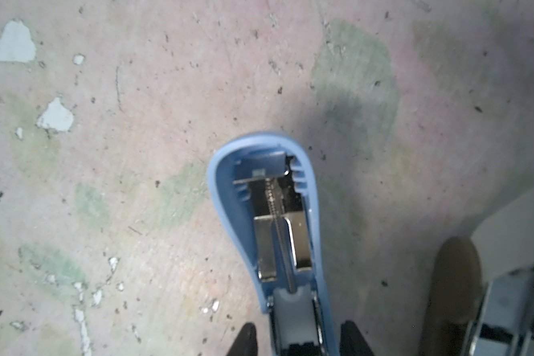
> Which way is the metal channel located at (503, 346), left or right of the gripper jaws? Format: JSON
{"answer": "right"}
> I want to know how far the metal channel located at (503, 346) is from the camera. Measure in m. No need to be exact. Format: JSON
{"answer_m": 0.08}
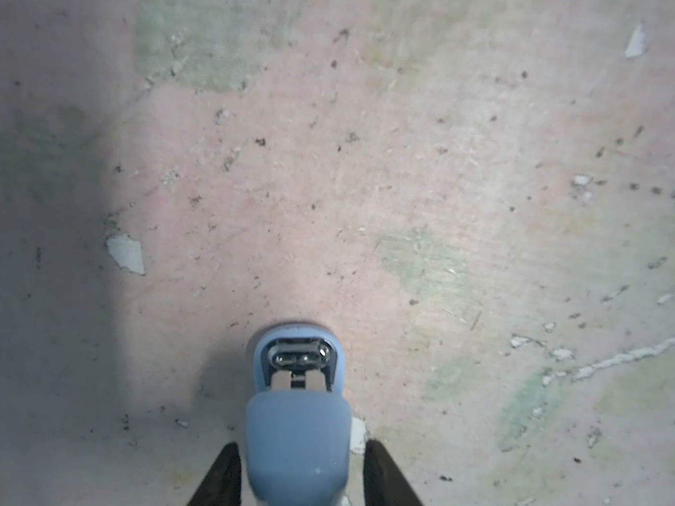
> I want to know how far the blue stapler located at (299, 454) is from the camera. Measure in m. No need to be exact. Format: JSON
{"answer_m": 0.08}
